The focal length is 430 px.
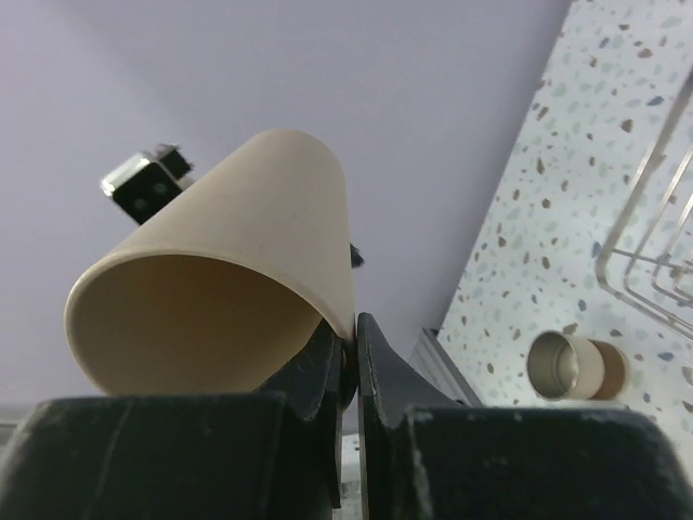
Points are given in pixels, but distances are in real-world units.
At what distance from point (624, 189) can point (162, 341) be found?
1.818 ft

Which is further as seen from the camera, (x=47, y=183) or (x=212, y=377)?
(x=47, y=183)

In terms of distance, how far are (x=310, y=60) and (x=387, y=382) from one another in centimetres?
65.7

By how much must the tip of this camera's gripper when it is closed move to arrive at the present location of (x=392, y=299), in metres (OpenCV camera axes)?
(0.077, 0.049, 0.716)

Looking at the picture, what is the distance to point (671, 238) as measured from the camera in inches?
17.73

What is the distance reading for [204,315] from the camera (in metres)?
0.171

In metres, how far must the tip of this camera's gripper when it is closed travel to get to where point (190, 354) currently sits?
0.062

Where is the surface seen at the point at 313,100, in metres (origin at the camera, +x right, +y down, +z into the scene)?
(-0.065, -0.261, 0.668)

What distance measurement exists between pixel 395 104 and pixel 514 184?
240 millimetres

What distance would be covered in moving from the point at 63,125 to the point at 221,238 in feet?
2.187

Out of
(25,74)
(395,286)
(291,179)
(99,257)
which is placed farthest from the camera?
(395,286)

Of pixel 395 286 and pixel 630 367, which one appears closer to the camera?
pixel 630 367

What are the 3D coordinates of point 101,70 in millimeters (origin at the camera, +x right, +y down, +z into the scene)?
(-357, -275, 591)

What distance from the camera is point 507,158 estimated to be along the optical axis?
781 mm

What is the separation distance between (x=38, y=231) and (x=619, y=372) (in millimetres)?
833

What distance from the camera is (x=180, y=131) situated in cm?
64.6

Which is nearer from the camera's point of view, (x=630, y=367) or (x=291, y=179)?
(x=291, y=179)

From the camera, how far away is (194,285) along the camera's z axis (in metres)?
0.173

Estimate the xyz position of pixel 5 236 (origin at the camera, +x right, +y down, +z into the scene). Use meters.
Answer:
(-0.545, -0.047, 0.656)

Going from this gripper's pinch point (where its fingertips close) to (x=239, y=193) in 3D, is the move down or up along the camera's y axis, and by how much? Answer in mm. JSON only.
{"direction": "up", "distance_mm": 41}

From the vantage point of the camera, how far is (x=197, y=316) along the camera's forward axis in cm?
16.8

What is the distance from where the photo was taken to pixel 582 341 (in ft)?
1.520

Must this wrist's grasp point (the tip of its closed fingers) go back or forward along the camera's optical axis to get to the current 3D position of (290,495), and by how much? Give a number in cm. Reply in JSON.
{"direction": "back", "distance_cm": 11.0}

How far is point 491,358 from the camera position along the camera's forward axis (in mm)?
697

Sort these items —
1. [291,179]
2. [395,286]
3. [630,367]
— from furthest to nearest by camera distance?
[395,286]
[630,367]
[291,179]

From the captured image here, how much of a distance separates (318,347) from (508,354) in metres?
0.621

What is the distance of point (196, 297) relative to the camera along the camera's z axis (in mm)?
172
